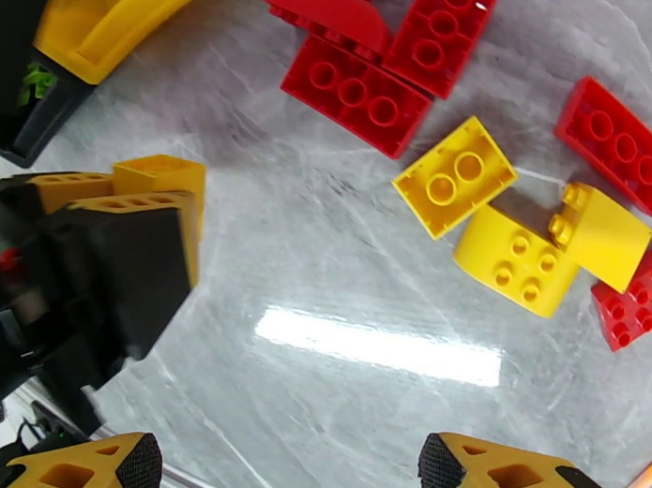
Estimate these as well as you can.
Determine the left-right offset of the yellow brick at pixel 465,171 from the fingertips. Taken left-right from the claw, the yellow brick at pixel 465,171 is located 7.3 centimeters right.
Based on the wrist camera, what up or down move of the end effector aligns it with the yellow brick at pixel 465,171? Relative to where the jaws point in the wrist view, the yellow brick at pixel 465,171 is 4.8 centimeters up.
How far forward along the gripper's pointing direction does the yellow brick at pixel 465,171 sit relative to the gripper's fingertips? Only counting the approach direction, the yellow brick at pixel 465,171 is forward of the fingertip plane by 9.5 centimeters.
